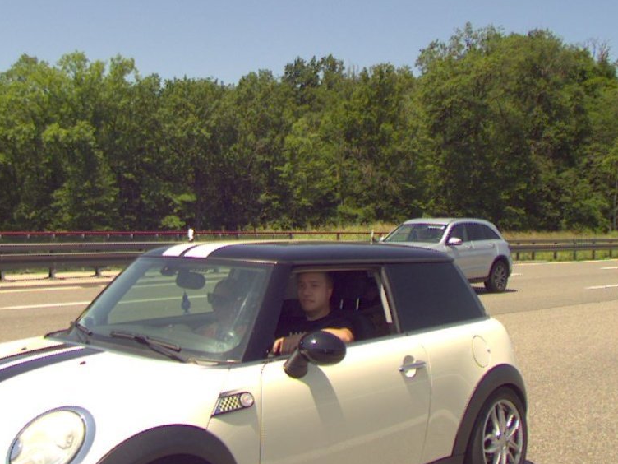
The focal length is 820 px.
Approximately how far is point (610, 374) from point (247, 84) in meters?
73.3

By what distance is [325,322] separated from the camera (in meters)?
5.09

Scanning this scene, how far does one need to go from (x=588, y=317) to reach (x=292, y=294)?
394 inches

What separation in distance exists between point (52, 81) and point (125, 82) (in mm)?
10082

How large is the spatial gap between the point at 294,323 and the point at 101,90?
68.1 m

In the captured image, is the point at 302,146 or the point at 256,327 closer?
the point at 256,327

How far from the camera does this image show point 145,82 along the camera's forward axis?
216 ft

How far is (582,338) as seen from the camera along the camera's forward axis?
37.8ft

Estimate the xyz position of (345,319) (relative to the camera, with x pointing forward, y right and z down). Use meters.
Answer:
(4.77, 0.19, 0.48)

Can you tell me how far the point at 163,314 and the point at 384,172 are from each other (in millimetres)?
76261

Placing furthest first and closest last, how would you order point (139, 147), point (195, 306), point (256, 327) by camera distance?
point (139, 147), point (256, 327), point (195, 306)

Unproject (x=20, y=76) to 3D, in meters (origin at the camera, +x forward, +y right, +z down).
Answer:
(65.94, -24.34, -12.71)

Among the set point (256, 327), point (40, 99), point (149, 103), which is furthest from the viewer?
point (149, 103)

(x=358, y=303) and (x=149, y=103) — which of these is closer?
(x=358, y=303)

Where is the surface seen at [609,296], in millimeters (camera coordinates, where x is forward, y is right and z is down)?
(18455, 6217, 1307)

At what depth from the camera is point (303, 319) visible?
5.21 m

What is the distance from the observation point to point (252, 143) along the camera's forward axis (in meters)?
78.5

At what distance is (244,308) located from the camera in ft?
15.4

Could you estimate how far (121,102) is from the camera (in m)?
64.7

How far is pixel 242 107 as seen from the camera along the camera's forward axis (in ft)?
262

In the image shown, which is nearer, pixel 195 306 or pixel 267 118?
pixel 195 306

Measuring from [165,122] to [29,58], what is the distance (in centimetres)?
1391

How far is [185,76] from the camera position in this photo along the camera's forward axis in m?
71.6
